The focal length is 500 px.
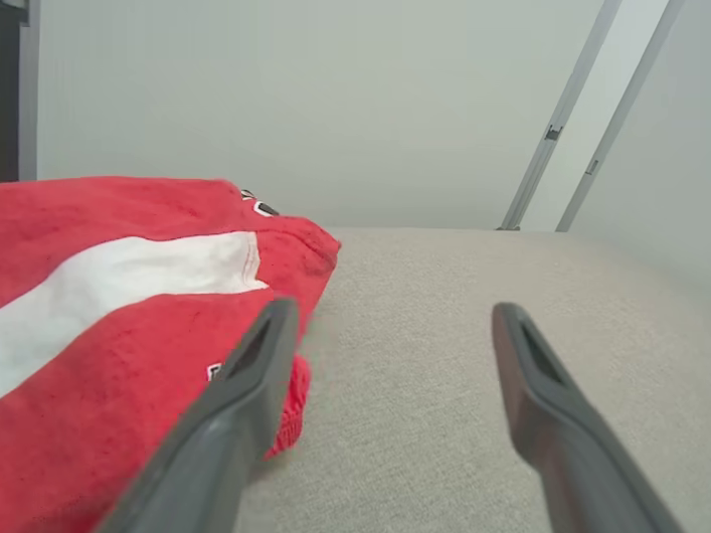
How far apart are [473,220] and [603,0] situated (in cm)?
55.0

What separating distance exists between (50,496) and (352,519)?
13.4cm

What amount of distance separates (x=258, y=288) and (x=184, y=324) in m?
0.062

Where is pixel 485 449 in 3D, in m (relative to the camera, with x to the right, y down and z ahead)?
(0.082, 0.117, 0.303)

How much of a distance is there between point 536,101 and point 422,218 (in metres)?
0.370

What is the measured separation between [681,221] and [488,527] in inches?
37.71

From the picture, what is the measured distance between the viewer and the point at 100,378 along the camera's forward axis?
0.591 ft

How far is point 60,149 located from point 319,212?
40.5cm

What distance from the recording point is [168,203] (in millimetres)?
271

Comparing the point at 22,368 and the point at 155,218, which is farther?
the point at 155,218

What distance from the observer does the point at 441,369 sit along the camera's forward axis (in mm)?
363

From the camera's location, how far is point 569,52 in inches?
41.72

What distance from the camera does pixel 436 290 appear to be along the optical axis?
1.561 ft

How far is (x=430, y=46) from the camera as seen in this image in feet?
2.817

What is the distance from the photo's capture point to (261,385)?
0.084 meters

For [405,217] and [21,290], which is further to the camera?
[405,217]

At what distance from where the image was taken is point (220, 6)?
65.3 centimetres

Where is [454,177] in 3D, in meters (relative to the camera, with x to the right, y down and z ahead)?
(0.214, -0.194, 1.071)

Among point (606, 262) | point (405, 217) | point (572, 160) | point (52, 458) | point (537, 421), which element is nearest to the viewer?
point (537, 421)

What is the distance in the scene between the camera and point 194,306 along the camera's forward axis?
0.218 m

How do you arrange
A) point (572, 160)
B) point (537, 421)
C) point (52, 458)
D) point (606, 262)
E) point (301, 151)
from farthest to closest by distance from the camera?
point (572, 160), point (301, 151), point (606, 262), point (52, 458), point (537, 421)

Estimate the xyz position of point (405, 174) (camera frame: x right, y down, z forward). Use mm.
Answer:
(99, -182, 985)

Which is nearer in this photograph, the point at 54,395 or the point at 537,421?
the point at 537,421
